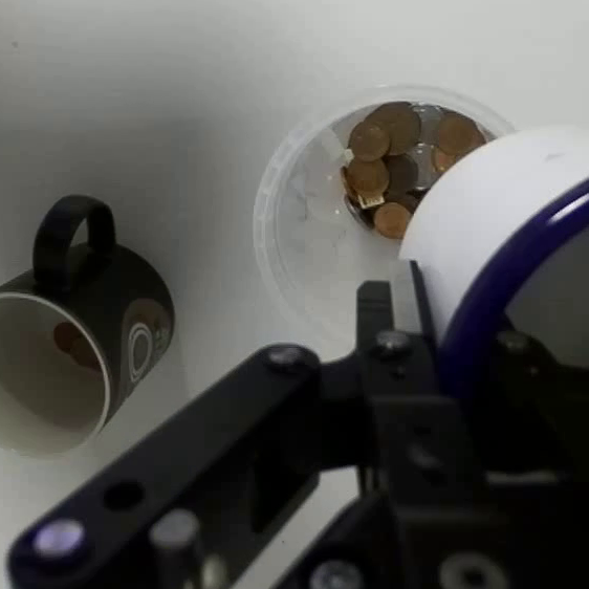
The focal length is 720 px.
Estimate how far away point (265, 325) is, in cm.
41.4
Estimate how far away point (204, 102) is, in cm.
38.7
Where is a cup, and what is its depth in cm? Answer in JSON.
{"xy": [58, 341], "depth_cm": 43.6}
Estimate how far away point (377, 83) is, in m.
0.365
